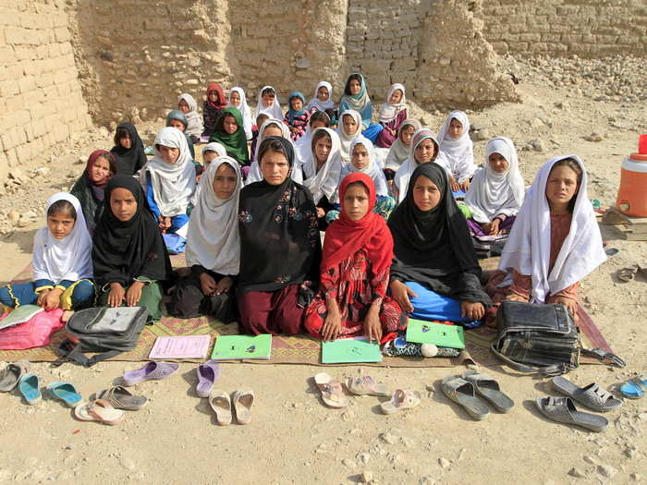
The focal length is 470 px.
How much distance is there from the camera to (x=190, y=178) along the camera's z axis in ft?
16.2

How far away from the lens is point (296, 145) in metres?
6.22

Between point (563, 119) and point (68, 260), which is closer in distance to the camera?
point (68, 260)

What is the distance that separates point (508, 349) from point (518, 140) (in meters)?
5.87

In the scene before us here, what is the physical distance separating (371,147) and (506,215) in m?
1.60

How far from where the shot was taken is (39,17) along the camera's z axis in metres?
7.21

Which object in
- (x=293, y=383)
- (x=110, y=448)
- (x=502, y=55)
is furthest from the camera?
(x=502, y=55)

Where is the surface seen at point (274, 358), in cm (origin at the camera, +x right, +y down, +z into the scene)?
(-29, 71, 284)

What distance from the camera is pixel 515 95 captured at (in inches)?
341

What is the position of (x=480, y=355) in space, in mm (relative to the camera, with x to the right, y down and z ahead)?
(956, 688, 2855)

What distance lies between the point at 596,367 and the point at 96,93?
8980 mm

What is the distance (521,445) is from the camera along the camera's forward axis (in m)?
2.21

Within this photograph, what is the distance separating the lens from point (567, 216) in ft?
10.1

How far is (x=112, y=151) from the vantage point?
17.9ft

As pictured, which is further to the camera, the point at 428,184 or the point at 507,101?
the point at 507,101

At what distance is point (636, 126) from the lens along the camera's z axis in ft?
26.6

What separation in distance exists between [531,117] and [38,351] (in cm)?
816

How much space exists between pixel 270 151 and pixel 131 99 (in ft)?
22.8

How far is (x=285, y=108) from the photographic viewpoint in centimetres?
898

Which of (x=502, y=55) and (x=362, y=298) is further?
(x=502, y=55)

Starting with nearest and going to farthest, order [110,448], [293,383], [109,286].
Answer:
[110,448], [293,383], [109,286]

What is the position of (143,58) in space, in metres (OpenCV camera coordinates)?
(-3.29, -3.37, 8.57)

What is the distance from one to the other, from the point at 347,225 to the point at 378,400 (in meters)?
1.07
